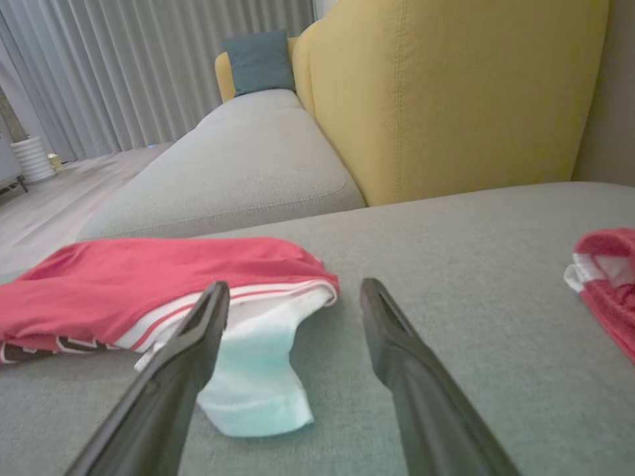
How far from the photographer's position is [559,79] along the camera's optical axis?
1.529ft

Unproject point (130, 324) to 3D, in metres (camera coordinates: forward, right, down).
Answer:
(0.193, -0.118, 0.055)

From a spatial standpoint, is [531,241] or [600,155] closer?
[531,241]

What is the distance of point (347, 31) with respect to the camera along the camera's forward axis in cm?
64.3

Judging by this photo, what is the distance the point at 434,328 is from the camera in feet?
0.675

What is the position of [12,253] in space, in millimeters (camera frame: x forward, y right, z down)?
(1401, -1447, 67)

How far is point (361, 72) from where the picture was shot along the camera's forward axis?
0.562 meters

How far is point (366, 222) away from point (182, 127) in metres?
3.627

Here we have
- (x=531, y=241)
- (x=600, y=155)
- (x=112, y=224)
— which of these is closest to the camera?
(x=531, y=241)

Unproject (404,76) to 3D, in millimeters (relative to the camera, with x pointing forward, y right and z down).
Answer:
(459, 114, -214)

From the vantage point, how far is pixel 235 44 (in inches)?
96.60

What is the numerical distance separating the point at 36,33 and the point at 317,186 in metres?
4.007

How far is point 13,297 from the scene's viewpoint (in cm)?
23.5

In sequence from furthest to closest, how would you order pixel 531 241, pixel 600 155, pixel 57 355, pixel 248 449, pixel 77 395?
pixel 600 155, pixel 531 241, pixel 57 355, pixel 77 395, pixel 248 449

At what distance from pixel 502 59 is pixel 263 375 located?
486 mm

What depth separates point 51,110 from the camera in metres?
3.221

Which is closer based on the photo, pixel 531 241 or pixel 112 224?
pixel 531 241

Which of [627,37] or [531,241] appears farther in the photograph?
[627,37]

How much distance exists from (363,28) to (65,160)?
13.528 ft

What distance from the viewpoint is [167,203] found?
587 mm

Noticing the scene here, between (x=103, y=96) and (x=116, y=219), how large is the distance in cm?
352.1

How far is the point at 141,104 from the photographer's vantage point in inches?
130.60

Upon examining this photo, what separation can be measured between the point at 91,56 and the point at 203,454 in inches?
160.94
